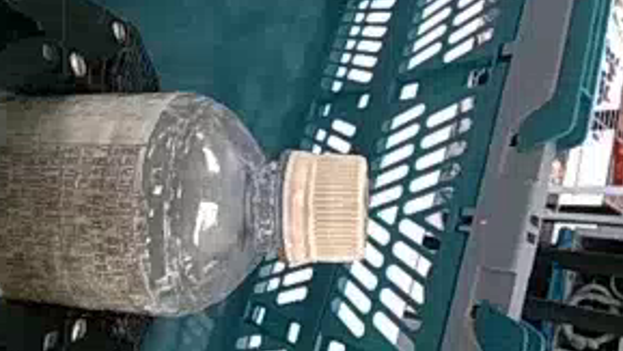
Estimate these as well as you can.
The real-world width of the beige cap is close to 2.4 cm.
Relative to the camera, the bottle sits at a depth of 13.4 cm.
